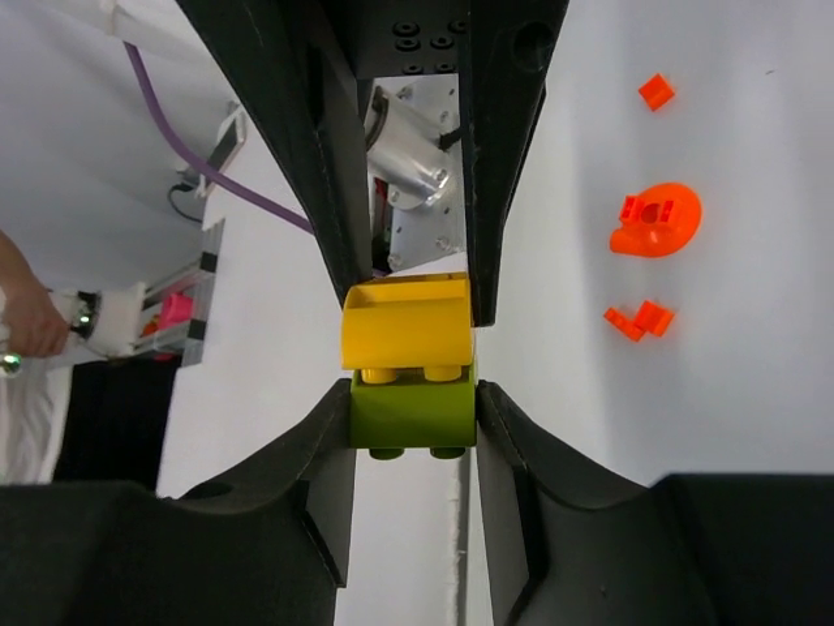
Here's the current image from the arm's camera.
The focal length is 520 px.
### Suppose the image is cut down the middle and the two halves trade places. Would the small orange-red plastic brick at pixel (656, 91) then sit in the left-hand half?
Yes

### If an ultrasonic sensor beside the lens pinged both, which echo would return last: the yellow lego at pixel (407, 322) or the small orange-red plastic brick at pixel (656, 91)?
The small orange-red plastic brick

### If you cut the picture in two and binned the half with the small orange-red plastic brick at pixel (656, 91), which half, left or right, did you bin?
Right

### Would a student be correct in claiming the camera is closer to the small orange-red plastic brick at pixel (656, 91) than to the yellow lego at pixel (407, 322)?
No

